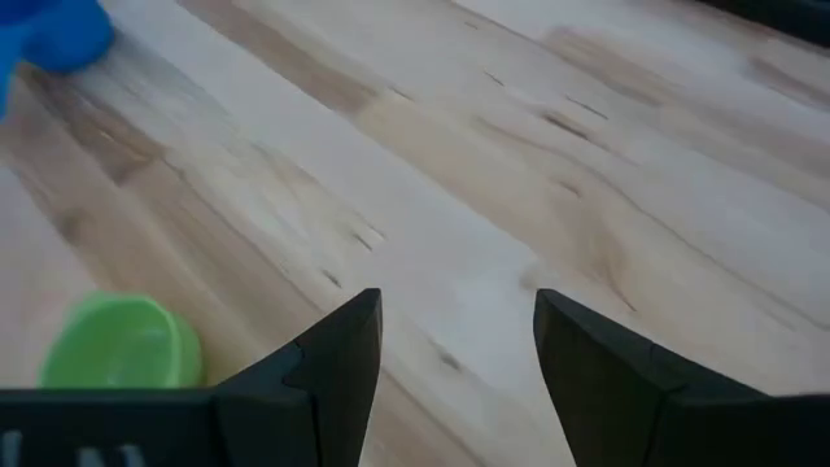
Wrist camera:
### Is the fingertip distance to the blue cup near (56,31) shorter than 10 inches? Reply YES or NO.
NO

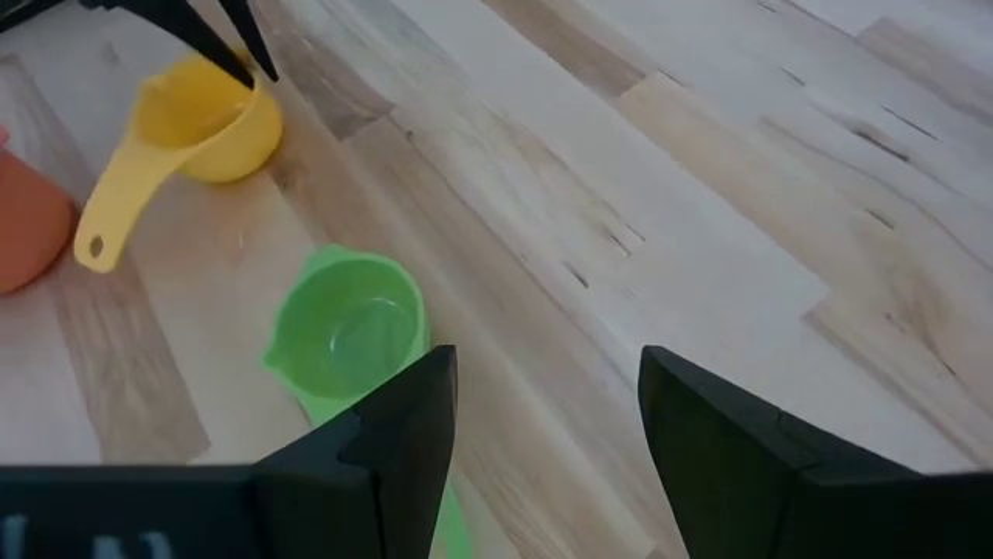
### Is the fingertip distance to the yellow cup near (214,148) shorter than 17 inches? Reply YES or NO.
YES

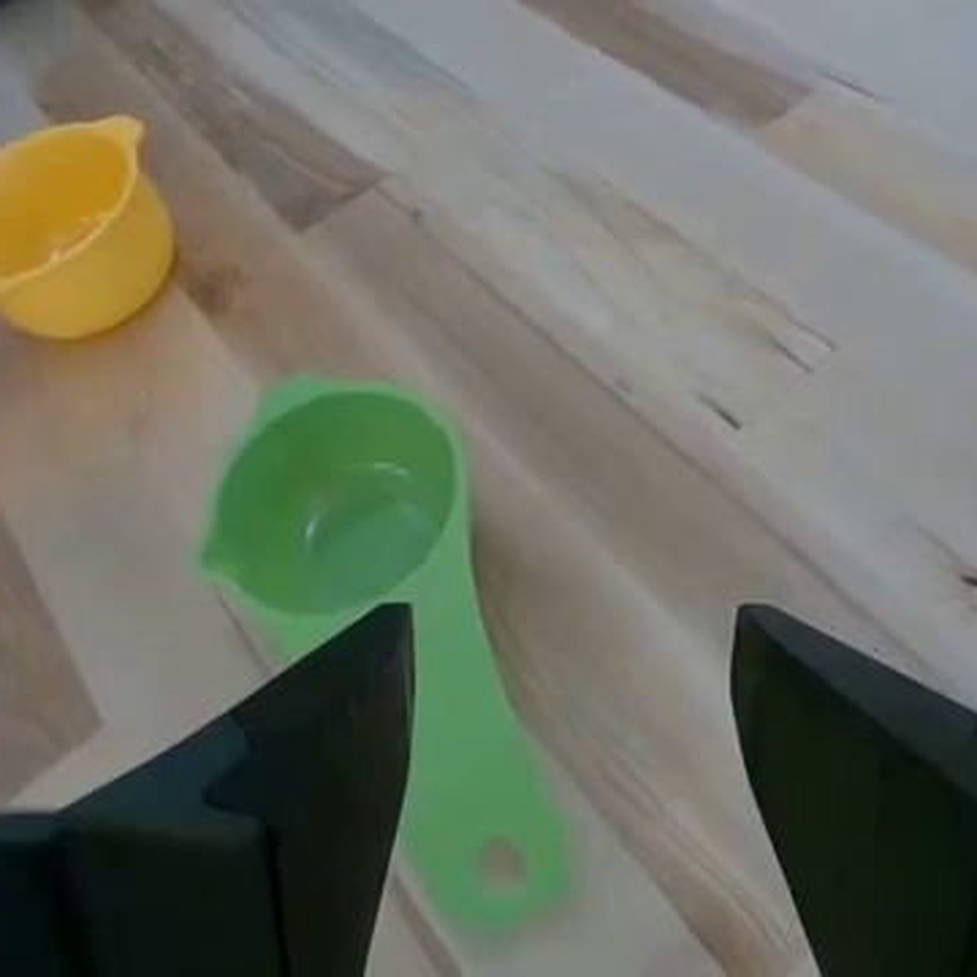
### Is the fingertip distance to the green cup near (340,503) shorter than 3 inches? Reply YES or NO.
NO

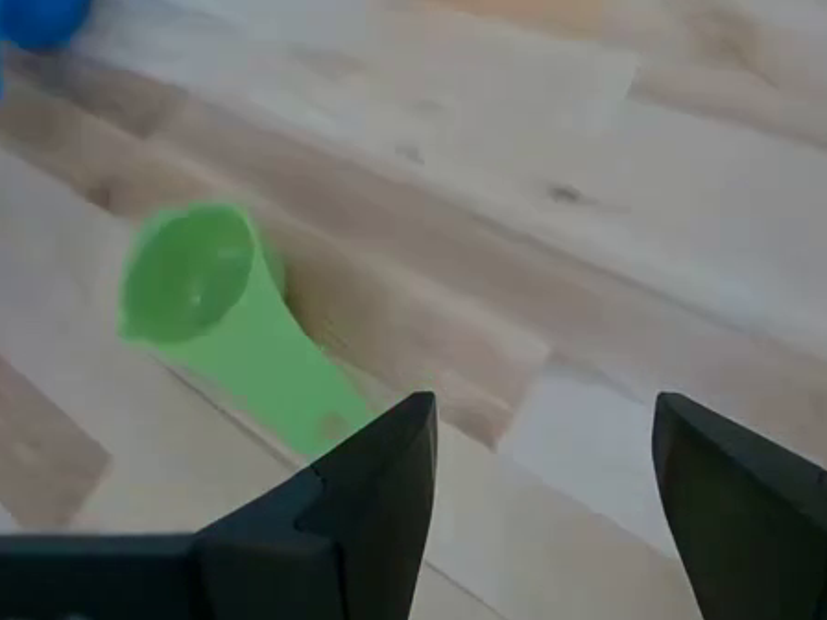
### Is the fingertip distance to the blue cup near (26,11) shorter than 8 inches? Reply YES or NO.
NO

